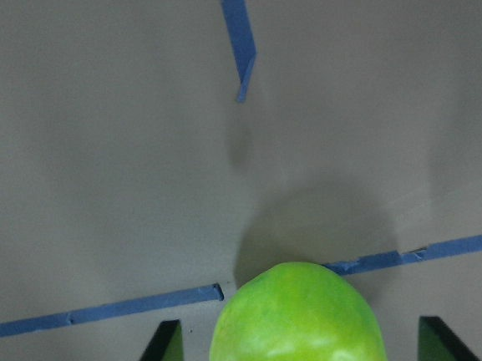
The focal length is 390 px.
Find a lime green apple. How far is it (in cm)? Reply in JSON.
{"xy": [297, 328], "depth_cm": 15.3}
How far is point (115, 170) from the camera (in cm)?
18.9
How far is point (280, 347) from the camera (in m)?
0.152
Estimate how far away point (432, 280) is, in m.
0.209
